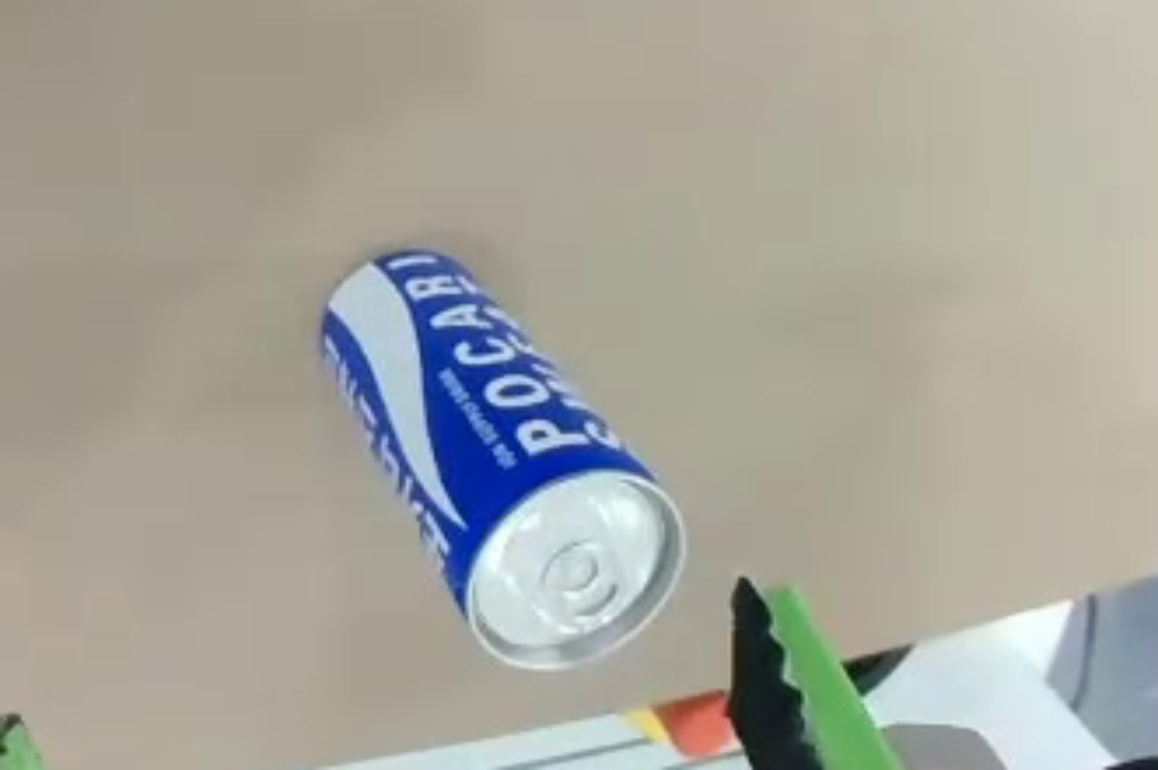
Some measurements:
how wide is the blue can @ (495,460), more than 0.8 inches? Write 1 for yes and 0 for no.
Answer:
1
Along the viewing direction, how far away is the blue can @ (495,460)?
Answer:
27.4 centimetres.
